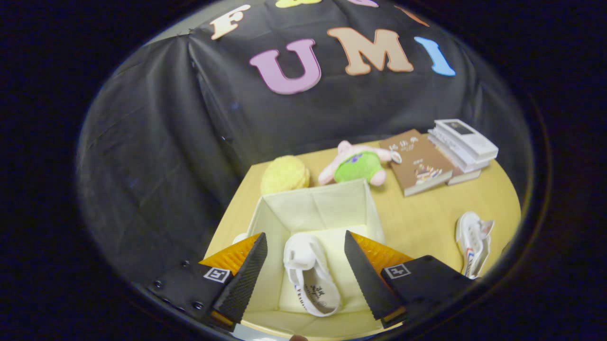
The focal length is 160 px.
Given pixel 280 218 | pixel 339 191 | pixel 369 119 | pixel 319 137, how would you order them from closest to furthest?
pixel 339 191 < pixel 280 218 < pixel 369 119 < pixel 319 137

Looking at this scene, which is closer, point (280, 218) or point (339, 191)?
point (339, 191)

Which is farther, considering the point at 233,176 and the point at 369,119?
the point at 233,176

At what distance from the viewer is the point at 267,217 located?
27.7 centimetres

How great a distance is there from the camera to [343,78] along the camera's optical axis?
0.556 m

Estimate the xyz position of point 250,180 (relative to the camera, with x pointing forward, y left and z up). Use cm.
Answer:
(65.9, 25.3, -2.2)

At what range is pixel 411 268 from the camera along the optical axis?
0.201 feet

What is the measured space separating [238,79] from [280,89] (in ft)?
0.820

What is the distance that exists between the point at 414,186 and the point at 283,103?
0.684m

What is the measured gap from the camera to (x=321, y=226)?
330 mm

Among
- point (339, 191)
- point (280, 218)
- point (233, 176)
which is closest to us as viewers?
point (339, 191)

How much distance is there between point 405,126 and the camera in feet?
2.168

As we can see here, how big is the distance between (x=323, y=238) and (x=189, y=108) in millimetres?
950

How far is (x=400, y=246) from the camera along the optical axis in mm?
270

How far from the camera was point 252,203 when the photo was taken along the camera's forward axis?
0.544 m

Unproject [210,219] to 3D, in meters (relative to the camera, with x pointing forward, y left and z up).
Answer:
(0.741, 0.555, -0.289)

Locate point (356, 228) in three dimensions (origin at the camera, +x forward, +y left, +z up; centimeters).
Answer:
(31.9, -11.0, -13.4)

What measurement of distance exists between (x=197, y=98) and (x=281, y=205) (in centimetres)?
88.1

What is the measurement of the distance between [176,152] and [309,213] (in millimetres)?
759

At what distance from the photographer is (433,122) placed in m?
0.590

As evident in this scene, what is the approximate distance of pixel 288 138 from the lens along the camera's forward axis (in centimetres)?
81.6

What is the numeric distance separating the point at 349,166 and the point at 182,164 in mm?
784

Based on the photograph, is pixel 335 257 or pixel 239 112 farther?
pixel 239 112
